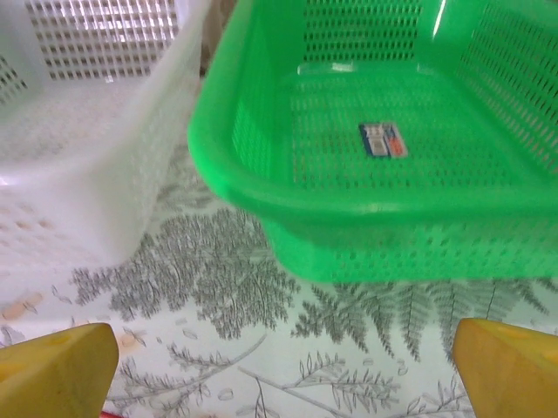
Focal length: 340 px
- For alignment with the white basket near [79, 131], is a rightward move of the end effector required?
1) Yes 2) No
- 2) No
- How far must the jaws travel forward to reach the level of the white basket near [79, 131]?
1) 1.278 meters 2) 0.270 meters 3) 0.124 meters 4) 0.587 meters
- 2) 0.270 meters
